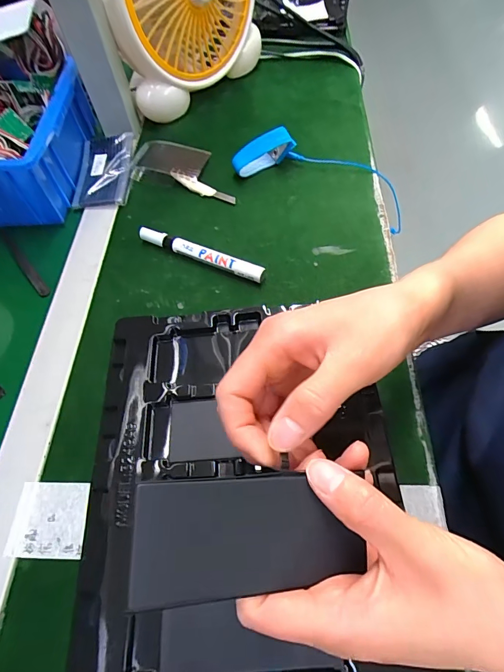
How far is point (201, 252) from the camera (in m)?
0.384
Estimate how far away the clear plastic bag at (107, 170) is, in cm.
46.1
